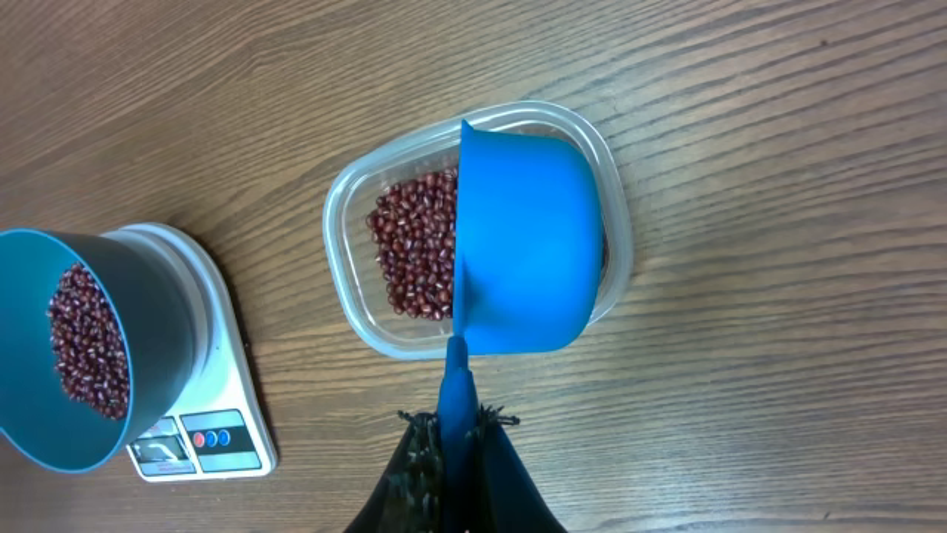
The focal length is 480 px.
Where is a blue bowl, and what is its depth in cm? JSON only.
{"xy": [67, 437], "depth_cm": 35.1}
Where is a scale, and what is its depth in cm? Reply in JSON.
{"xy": [209, 443], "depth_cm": 39.6}
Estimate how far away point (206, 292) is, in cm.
36.7
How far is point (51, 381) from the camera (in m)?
0.372
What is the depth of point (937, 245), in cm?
24.2
